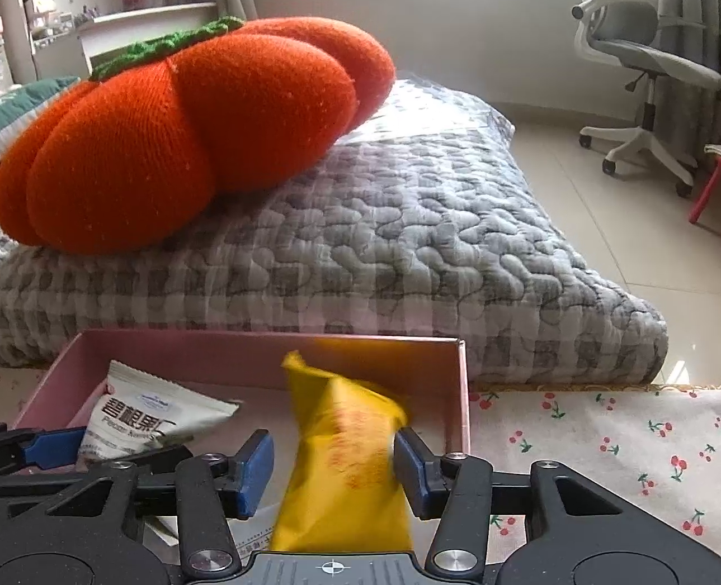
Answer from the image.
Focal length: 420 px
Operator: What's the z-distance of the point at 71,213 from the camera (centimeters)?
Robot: 21.4 cm
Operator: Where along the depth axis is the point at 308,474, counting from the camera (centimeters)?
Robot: 11.5 cm
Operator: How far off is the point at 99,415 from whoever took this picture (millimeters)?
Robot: 167 mm
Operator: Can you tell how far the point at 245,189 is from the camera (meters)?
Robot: 0.260 m
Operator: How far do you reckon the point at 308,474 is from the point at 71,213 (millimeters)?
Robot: 221 mm
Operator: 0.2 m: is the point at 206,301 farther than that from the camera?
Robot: Yep
